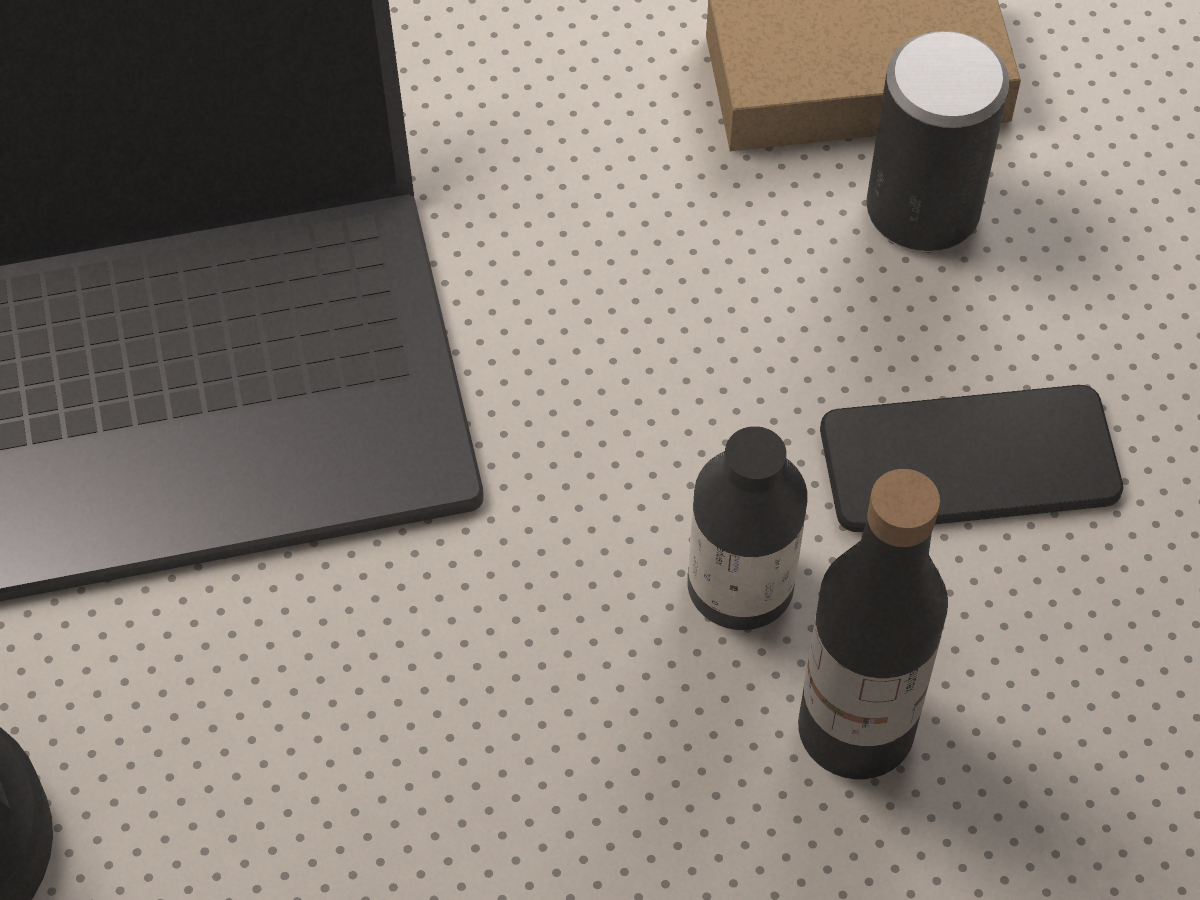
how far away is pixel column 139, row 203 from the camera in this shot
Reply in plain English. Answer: Pixel column 139, row 203 sits about 1.46 meters away.
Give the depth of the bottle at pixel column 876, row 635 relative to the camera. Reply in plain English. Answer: 1.20 meters from the camera.
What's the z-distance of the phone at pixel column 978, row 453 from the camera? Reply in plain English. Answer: Close to 1.42 meters.
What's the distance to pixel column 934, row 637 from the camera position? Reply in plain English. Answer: I'd say 1.21 meters.
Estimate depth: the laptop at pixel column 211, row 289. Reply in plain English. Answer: Roughly 1.46 meters.
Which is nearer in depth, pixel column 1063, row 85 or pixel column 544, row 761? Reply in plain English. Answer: Pixel column 544, row 761 is closer.
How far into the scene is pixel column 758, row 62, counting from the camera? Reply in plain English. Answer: Maybe 1.52 meters.
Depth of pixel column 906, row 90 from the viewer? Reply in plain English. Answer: Around 1.40 meters.
